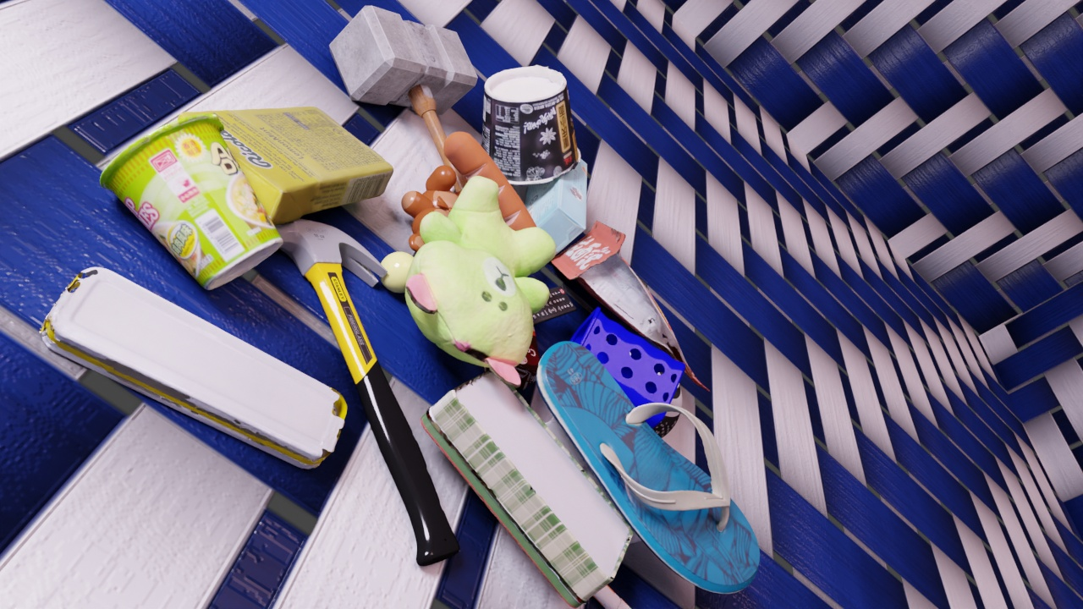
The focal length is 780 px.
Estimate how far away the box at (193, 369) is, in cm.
55.0
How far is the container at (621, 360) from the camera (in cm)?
83.1
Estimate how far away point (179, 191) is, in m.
0.55
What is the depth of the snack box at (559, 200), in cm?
104.1
